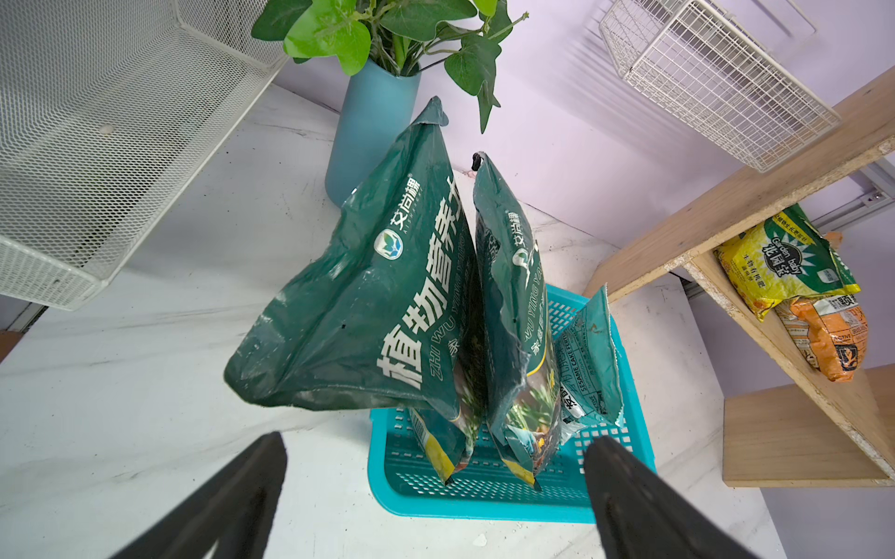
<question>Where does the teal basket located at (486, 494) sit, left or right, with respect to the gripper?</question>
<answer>right</answer>
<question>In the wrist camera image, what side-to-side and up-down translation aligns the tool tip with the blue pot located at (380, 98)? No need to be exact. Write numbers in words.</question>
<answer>left sixty-nine millimetres / up ninety-six millimetres</answer>
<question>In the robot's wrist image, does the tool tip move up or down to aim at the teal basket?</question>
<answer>down</answer>
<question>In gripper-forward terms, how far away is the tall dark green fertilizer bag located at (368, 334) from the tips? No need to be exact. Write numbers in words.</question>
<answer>sixty-four millimetres</answer>
